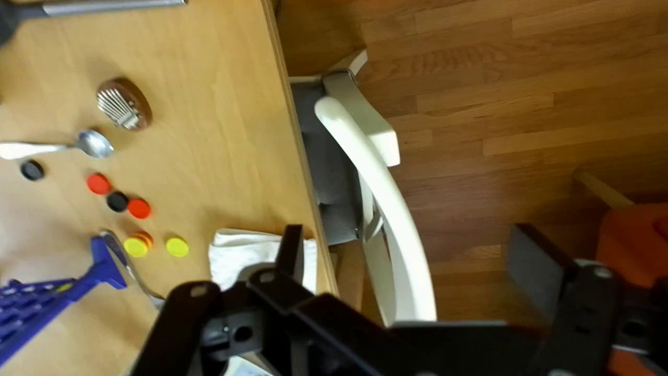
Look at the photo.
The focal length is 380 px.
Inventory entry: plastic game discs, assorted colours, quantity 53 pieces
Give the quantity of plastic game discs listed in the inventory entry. The entry lists 53 pieces.
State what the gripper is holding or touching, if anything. The gripper doesn't appear to be holding anything.
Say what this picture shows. A black gripper is seen from above near a light wooden table with small items on it and a white chair with a grey seat beside it.
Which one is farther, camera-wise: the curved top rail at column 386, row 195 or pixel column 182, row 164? pixel column 182, row 164
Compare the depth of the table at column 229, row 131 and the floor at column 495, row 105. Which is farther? the floor
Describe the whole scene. A light wooden table on the left holds a spoon, a small brown object with metal tines, red, black and yellow discs, a blue slotted utensil and a white cloth. A white chair with a grey seat is pushed up to the table, on a wooden floor. Black gripper parts fill the bottom of the view, and something orange is at the right edge.
